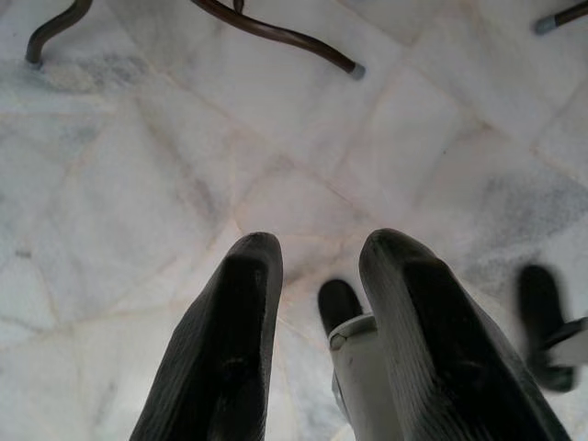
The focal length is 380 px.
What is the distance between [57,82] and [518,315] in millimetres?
966

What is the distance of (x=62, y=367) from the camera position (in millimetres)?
686

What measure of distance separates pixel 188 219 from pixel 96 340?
28.1 cm

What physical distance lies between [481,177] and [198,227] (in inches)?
20.17

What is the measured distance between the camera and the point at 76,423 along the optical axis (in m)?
0.676

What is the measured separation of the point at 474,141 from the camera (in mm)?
658

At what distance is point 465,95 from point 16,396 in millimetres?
987

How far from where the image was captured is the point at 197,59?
718 millimetres

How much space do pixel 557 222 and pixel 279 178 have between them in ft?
1.593

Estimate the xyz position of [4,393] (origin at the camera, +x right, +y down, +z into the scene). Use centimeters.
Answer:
(-54.5, 31.9, 69.2)

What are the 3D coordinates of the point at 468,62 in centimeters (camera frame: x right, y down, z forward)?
(30.6, -28.6, 67.1)

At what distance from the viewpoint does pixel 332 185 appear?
2.210ft

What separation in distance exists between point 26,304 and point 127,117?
0.403 meters

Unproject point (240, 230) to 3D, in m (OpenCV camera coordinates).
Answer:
(-0.105, 0.016, 0.681)

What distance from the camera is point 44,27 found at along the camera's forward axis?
2.097 feet

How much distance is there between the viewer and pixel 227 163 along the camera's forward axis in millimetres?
694

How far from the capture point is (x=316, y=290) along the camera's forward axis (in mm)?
660

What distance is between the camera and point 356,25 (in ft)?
2.275
